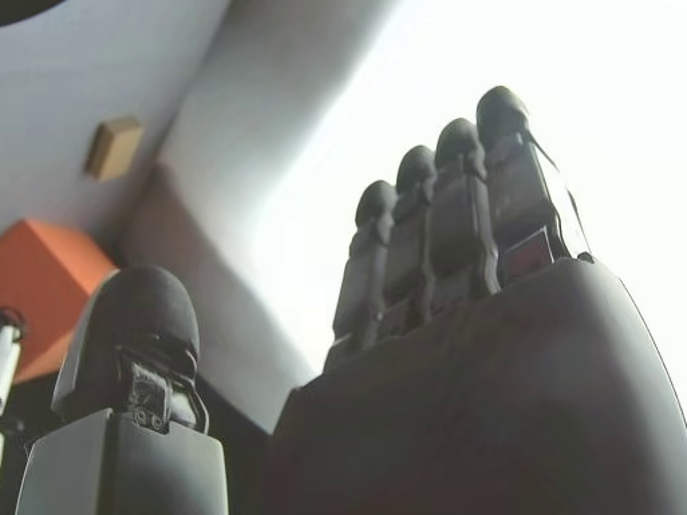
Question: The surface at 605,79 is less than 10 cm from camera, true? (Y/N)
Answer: N

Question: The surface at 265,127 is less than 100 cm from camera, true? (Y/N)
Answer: Y

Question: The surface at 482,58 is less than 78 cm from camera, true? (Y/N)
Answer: Y

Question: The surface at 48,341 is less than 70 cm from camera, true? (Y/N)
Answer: Y

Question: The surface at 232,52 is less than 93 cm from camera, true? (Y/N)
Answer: Y

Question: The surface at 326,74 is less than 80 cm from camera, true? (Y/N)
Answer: Y

